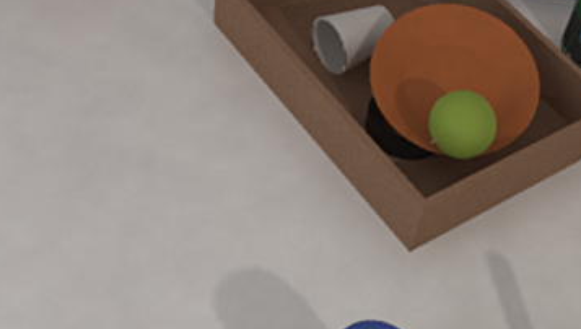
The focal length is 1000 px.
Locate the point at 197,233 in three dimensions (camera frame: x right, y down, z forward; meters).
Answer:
(-0.095, 0.071, 1.041)

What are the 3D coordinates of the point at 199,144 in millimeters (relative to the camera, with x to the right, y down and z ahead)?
(-100, -23, 1119)

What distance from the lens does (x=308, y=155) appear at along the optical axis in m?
1.12

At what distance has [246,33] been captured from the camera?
3.878ft

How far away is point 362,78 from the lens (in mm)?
1208

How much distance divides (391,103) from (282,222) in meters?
0.19

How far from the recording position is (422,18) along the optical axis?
1168 millimetres

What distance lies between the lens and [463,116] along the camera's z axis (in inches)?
40.89

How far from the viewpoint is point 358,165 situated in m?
1.07

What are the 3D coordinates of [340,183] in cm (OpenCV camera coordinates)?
(5.6, 2.1, 110.3)

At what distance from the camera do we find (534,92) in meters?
1.13

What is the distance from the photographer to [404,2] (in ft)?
4.29

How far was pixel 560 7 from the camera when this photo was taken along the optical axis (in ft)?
4.41
